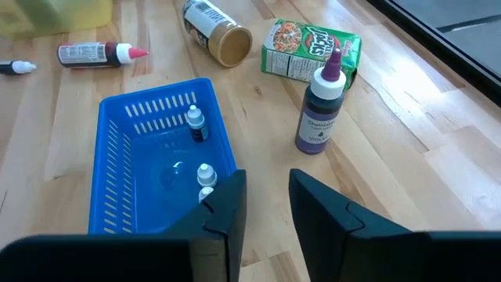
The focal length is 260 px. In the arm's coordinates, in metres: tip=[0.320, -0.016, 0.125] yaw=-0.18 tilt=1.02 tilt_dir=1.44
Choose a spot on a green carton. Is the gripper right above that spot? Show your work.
Green carton: pixel (300, 44)
Spot straight below the gripper: (272, 259)
Offset right in the picture: about 0.048 m
Offset up in the picture: about 0.250 m
Picture right, in the arm's axes = (cos(yaw), sin(yaw)) = (cos(-0.18), sin(-0.18)) = (0.984, -0.179)
Picture up, in the arm's axes = (-sin(yaw), cos(yaw)) = (0.179, 0.984)
Move = offset right * picture right + offset up * picture up = 0.048 * (0.984, -0.179) + 0.250 * (0.179, 0.984) = (0.092, 0.237) m
New position = tip + move = (0.320, -0.016) + (0.092, 0.237) = (0.412, 0.221) m
Distance to move = sqrt(0.092^2 + 0.237^2) = 0.254 m
Lined up (within 0.02 m)? 0.254 >= 0.02, so no
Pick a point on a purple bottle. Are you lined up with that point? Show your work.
Purple bottle: pixel (322, 101)
Spot straight below the gripper: (272, 259)
Offset right in the picture: about 0.047 m
Offset up in the picture: about 0.108 m
Picture right, in the arm's axes = (cos(yaw), sin(yaw)) = (cos(-0.18), sin(-0.18)) = (0.984, -0.179)
Picture up, in the arm's axes = (-sin(yaw), cos(yaw)) = (0.179, 0.984)
Move = offset right * picture right + offset up * picture up = 0.047 * (0.984, -0.179) + 0.108 * (0.179, 0.984) = (0.066, 0.098) m
New position = tip + move = (0.320, -0.016) + (0.066, 0.098) = (0.386, 0.082) m
Distance to move = sqrt(0.066^2 + 0.098^2) = 0.118 m
Lined up (within 0.02 m)? 0.118 >= 0.02, so no
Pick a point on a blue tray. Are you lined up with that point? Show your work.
Blue tray: pixel (149, 156)
Spot straight below the gripper: (272, 259)
Offset right in the picture: about -0.131 m
Offset up in the picture: about 0.103 m
Picture right, in the arm's axes = (cos(yaw), sin(yaw)) = (cos(-0.18), sin(-0.18)) = (0.984, -0.179)
Picture up, in the arm's axes = (-sin(yaw), cos(yaw)) = (0.179, 0.984)
Move = offset right * picture right + offset up * picture up = -0.131 * (0.984, -0.179) + 0.103 * (0.179, 0.984) = (-0.110, 0.125) m
New position = tip + move = (0.320, -0.016) + (-0.110, 0.125) = (0.210, 0.109) m
Distance to move = sqrt((-0.110)^2 + 0.125^2) = 0.167 m
Lined up (within 0.02 m)? 0.167 >= 0.02, so no
